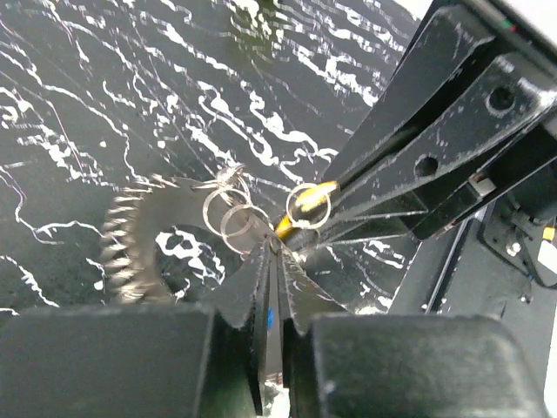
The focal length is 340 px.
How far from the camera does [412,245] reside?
348 millimetres

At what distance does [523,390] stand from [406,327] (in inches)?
0.49

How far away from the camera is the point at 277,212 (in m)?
0.32

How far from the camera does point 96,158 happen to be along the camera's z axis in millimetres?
288

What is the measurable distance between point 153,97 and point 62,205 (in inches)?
5.43

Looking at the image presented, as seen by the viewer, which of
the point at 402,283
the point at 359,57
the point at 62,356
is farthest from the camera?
the point at 359,57

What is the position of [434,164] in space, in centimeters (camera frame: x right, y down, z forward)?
(5.9, -1.8, 13.0)

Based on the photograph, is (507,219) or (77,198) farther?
(507,219)

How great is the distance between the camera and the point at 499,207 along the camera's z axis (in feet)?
1.29

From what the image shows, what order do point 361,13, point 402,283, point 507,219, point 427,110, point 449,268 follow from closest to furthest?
1. point 427,110
2. point 402,283
3. point 449,268
4. point 507,219
5. point 361,13

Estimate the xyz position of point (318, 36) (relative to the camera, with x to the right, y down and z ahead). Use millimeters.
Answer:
(53, -242, 463)

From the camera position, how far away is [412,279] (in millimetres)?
334

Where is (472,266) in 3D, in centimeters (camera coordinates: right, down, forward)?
(20.3, 5.8, 35.6)

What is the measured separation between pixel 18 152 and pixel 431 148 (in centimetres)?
30.5

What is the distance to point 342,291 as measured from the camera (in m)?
0.30

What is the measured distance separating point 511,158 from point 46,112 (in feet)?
1.13

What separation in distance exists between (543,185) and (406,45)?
289 mm

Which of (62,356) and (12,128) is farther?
(12,128)

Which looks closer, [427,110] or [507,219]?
[427,110]

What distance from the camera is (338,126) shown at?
39.3 centimetres

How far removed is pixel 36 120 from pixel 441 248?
1.348 feet

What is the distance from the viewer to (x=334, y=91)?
420mm

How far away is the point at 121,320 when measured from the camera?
0.127 ft
